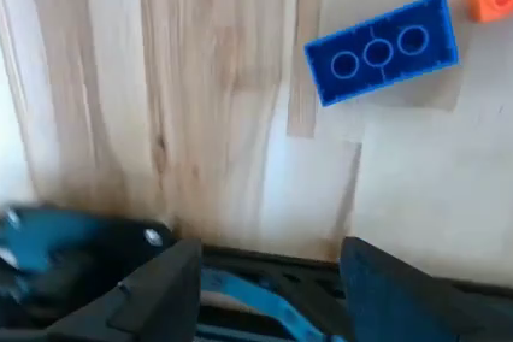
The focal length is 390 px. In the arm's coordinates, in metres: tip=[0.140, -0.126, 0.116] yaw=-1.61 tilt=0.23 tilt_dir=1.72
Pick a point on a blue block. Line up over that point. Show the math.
Blue block: pixel (382, 48)
Going straight down, the gripper lands at: (310, 135)
Gap right in the image ≈ 0.032 m
Gap up in the image ≈ 0.050 m
Image right, in the arm's axes = (cos(yaw), sin(yaw)) = (cos(-1.61), sin(-1.61)) = (-0.039, -0.999)
Image up, in the arm's axes = (-sin(yaw), cos(yaw)) = (0.999, -0.039)
Move = gap right · image right + gap up · image up = 0.032 · (-0.039, -0.999) + 0.050 · (0.999, -0.039) = (0.049, -0.034) m
Target = tip + move = (0.140, -0.126) + (0.049, -0.034) = (0.189, -0.160) m
Length of the move = √(0.049² + (-0.034)²) = 0.060 m
Lined up already (within 0.02 m)? 0.060 ≥ 0.02, so no
